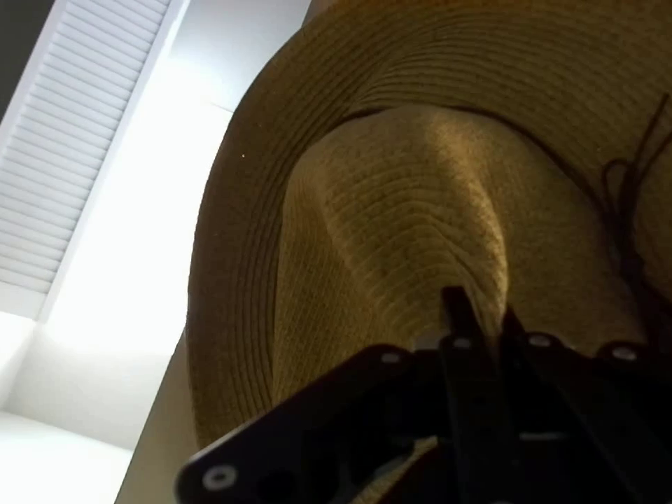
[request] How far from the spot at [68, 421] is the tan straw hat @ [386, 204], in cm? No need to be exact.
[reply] The distance is about 207 centimetres.
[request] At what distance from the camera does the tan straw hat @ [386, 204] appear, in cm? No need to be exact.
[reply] The depth is 16 centimetres.
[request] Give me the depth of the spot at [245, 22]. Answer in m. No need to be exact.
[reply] Maybe 2.15 metres.
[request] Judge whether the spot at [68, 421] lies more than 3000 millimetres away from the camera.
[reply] Nope.
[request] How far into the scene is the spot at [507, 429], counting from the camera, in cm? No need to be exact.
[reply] 9 centimetres from the camera.
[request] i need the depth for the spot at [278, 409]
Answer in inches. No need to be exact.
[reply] Around 4 inches.
